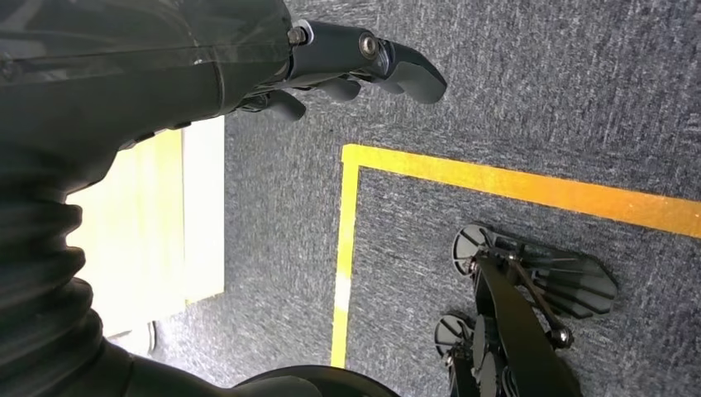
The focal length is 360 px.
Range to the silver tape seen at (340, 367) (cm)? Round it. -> not in frame
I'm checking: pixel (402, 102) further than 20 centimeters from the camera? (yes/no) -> yes
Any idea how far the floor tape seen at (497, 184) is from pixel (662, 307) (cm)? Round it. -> 22 centimeters
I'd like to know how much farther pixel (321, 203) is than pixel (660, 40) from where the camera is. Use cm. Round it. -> 31 centimeters
